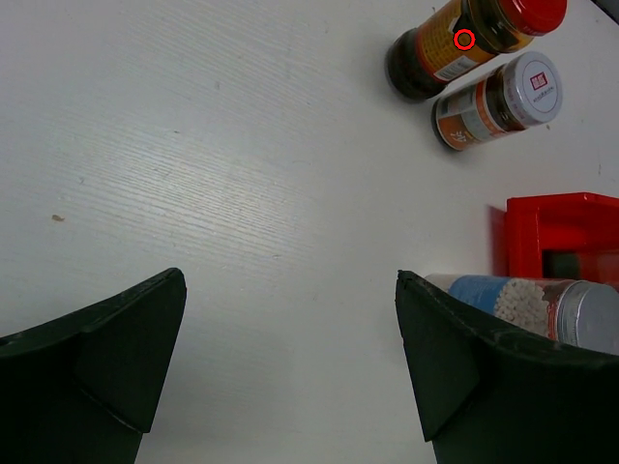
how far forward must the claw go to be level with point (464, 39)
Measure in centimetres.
22.2 centimeters
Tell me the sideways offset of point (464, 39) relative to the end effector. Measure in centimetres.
12.9 centimeters right
